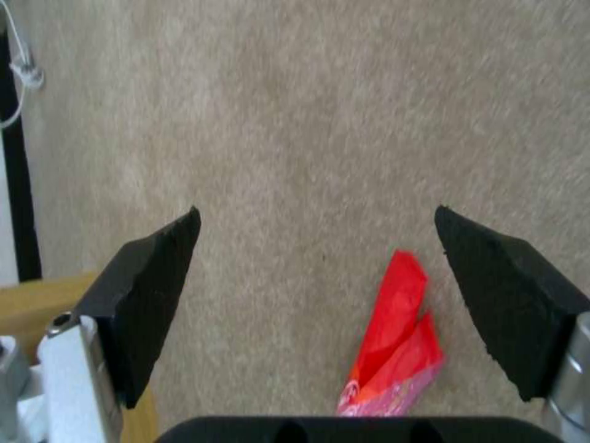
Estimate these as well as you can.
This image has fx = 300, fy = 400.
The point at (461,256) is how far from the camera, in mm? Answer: 109 millimeters
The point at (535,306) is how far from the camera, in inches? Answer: 3.0 inches
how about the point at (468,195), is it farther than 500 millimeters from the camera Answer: no
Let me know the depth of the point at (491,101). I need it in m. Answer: 0.223 meters
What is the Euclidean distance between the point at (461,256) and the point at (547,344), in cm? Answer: 3.8 centimeters
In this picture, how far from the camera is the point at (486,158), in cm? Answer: 22.6 centimeters
